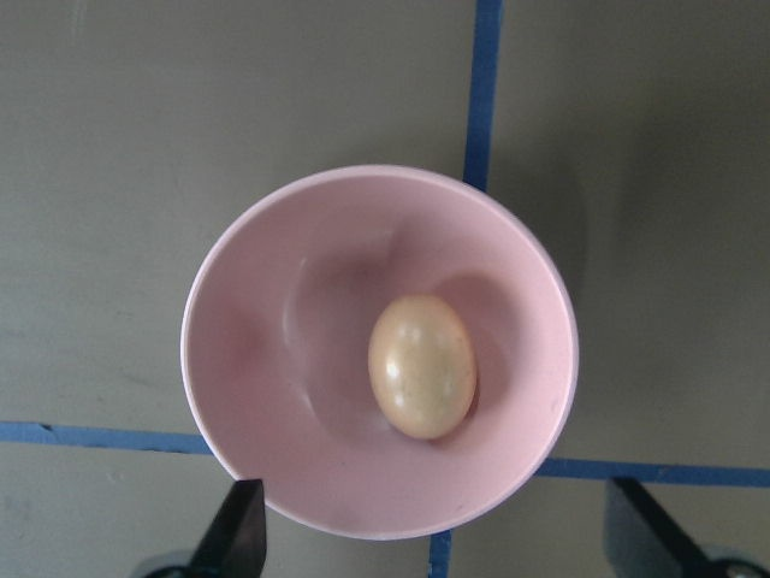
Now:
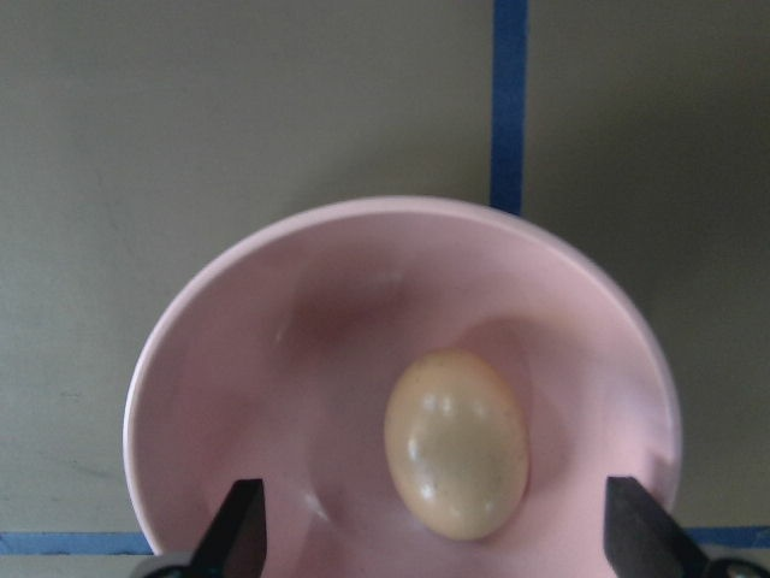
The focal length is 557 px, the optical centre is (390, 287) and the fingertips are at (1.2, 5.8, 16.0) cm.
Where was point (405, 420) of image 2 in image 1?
[384, 344]
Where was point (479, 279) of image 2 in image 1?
[450, 241]
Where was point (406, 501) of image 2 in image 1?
[380, 405]
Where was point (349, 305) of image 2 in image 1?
[351, 254]
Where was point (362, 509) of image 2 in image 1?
[347, 411]
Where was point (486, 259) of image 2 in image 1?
[457, 225]
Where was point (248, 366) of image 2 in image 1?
[271, 294]
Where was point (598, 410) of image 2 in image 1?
[529, 352]
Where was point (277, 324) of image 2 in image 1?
[296, 264]
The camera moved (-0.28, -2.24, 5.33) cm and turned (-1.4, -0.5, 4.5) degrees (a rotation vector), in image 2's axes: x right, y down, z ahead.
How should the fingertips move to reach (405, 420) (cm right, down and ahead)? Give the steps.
Match in image 1: (384, 344)
Lens distortion: small
With the camera's turn undone = (384, 344) rotated by (1.4, 0.5, -4.5) degrees = (393, 330)
Disparity in y = 330 - 420 = -90 px
Pixels from centre = 330 - 287 = 43 px
Depth = (focal length · move down - pixels from centre · move ahead) / disparity = (557 · (-2.24) - 43 · 5.33) / (-90) = (-1247.68 - 229.19) / (-90) = -1476.87 / (-90) = 16.4 cm
Right of the camera = (x - centre x) · depth / focal length = (405 - 390) · 16.4 / 557 = 0.4 cm
Down from the camera = (y - centre y) · depth / focal length = (420 - 287) · 16.4 / 557 = 3.9 cm
From the fingertips = (right, down, depth) - fingertips = (0.4, 3.9, 16.4) - (1.2, 5.8, 16.0) = (-0.8, -1.9, 0.4) cm
Is that point where the fingertips would close? no
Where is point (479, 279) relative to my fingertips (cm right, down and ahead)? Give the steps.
Match in image 1: (450, 241)
Lens distortion: small
With the camera's turn undone = (450, 241) rotated by (1.4, 0.5, -4.5) degrees = (451, 222)
Disparity in y = 222 - 279 = -57 px
Pixels from centre = 222 - 287 = -65 px
Depth = (focal length · move down - pixels from centre · move ahead) / disparity = (557 · (-2.24) - (-65) · 5.33) / (-57) = (-1247.68 - (-346.45)) / (-57) = -901.23 / (-57) = 15.8 cm
Right of the camera = (x - centre x) · depth / focal length = (479 - 390) · 15.8 / 557 = 2.5 cm
Down from the camera = (y - centre y) · depth / focal length = (279 - 287) · 15.8 / 557 = -0.2 cm
From the fingertips = (right, down, depth) - fingertips = (2.5, -0.2, 15.8) - (1.2, 5.8, 16.0) = (1.3, -6.0, -0.2) cm
Is that point where the fingertips would close? no
